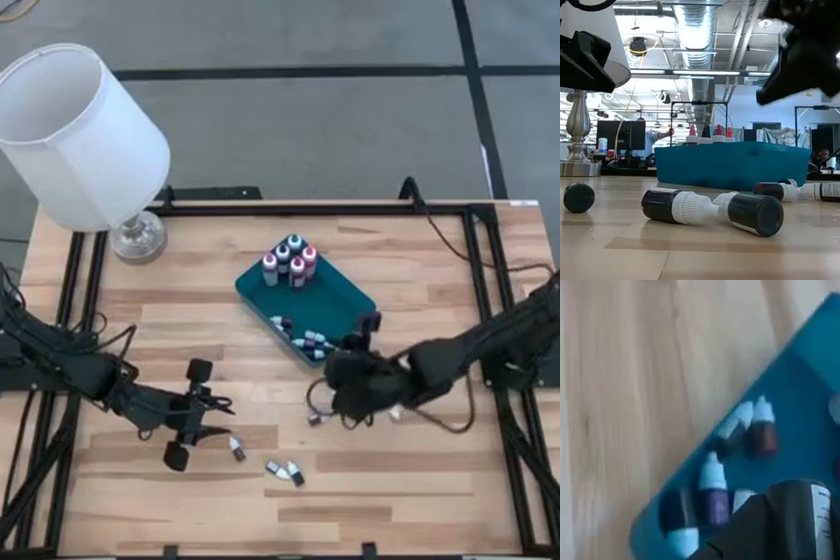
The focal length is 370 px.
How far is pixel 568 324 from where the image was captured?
25.1 centimetres

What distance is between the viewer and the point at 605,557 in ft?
0.660

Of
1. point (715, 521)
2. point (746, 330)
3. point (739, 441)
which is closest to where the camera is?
point (715, 521)

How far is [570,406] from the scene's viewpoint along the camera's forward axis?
229mm

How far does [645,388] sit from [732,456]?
0.242ft

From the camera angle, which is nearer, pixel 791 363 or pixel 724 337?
pixel 724 337

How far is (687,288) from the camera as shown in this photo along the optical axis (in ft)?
1.031

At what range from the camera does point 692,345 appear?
29.1cm

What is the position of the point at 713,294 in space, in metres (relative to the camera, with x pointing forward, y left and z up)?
(0.325, -0.012, 0.106)

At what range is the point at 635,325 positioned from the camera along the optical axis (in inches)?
10.80

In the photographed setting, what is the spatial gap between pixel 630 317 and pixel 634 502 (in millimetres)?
131

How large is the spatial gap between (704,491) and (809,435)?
0.409ft

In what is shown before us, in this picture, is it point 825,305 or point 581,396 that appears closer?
point 581,396

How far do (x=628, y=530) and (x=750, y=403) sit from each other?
0.408 ft

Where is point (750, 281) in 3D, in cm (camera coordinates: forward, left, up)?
(35.8, -4.8, 13.0)

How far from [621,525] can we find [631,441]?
0.051m

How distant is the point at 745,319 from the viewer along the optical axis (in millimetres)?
331

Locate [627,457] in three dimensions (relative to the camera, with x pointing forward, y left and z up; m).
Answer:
(0.231, 0.042, -0.023)

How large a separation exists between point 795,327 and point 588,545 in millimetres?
271

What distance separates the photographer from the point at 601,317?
265 mm

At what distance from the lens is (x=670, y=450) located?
0.245 meters

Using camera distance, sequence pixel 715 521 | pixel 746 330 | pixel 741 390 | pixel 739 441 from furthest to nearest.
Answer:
pixel 746 330 → pixel 741 390 → pixel 739 441 → pixel 715 521
